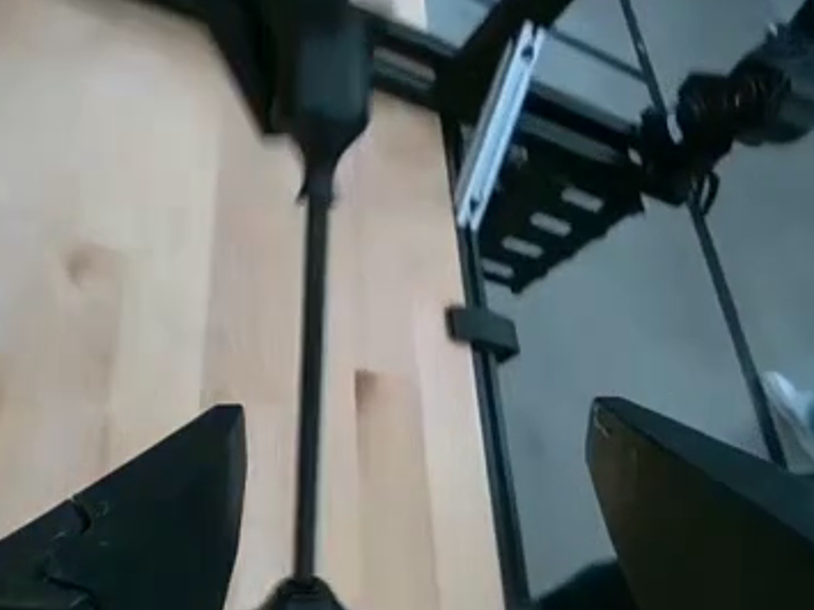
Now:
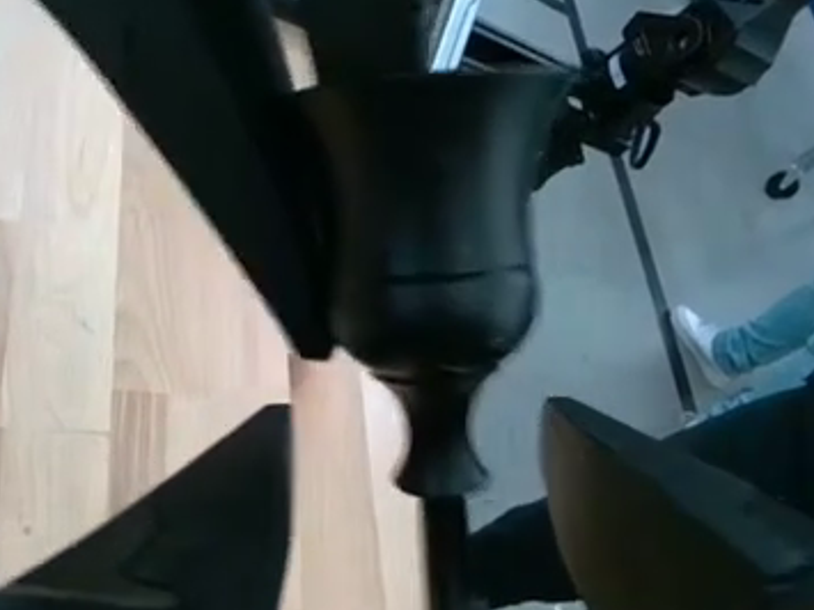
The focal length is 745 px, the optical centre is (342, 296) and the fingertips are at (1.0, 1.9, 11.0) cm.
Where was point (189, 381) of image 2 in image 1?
[265, 393]
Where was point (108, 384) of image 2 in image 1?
[198, 388]
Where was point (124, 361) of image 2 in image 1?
[213, 371]
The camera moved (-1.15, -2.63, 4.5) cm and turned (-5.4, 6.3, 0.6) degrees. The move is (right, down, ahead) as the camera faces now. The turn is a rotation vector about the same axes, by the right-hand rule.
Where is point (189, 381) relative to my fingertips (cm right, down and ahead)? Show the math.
Same point in image 1: (265, 393)
Lens distortion: small
With the camera's turn undone = (265, 393) rotated by (5.4, -6.3, -0.6) degrees = (182, 324)
Disparity in y = 324 - 381 = -57 px
Pixels from centre = 324 - 296 = 28 px
Depth = (focal length * move down - pixels from centre * move ahead) / disparity = (745 * (-2.63) - 28 * 4.5) / (-57) = (-1959.35 - 126) / (-57) = -2085.35 / (-57) = 36.6 cm
Right of the camera = (x - centre x) * depth / focal length = (189 - 342) * 36.6 / 745 = -7.5 cm
Down from the camera = (y - centre y) * depth / focal length = (381 - 296) * 36.6 / 745 = 4.2 cm
Offset = (right, down, depth) - fingertips = (-7.5, 4.2, 36.6) - (1.0, 1.9, 11.0) = (-8.5, 2.3, 25.6) cm
Between the fingers? no
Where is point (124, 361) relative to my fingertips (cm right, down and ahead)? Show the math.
Same point in image 1: (213, 371)
Lens distortion: small
With the camera's turn undone = (213, 371) rotated by (5.4, -6.3, -0.6) degrees = (128, 303)
Disparity in y = 303 - 361 = -58 px
Pixels from centre = 303 - 296 = 7 px
Depth = (focal length * move down - pixels from centre * move ahead) / disparity = (745 * (-2.63) - 7 * 4.5) / (-58) = (-1959.35 - 31.5) / (-58) = -1990.85 / (-58) = 34.3 cm
Right of the camera = (x - centre x) * depth / focal length = (124 - 342) * 34.3 / 745 = -10.0 cm
Down from the camera = (y - centre y) * depth / focal length = (361 - 296) * 34.3 / 745 = 3.0 cm
Offset = (right, down, depth) - fingertips = (-10.0, 3.0, 34.3) - (1.0, 1.9, 11.0) = (-11.0, 1.1, 23.3) cm
Between the fingers? no
